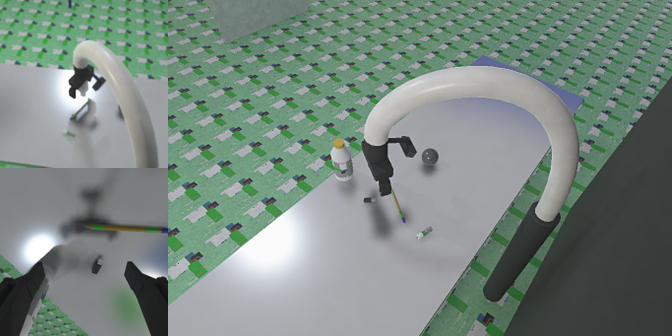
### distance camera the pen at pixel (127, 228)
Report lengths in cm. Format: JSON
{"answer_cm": 15.3}

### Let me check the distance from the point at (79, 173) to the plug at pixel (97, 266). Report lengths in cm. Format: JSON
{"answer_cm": 14.4}

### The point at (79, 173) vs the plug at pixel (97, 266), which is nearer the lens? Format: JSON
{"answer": "point at (79, 173)"}

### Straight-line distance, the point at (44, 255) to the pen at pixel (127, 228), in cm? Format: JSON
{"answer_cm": 15.6}

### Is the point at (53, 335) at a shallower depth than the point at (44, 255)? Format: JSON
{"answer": false}

